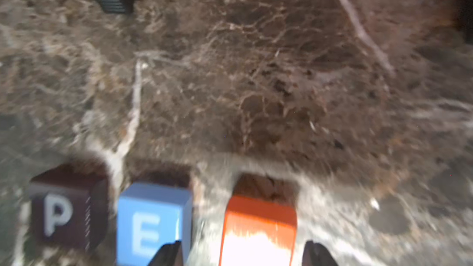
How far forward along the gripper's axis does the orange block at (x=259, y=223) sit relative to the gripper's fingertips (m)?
Around 0.020 metres to go.

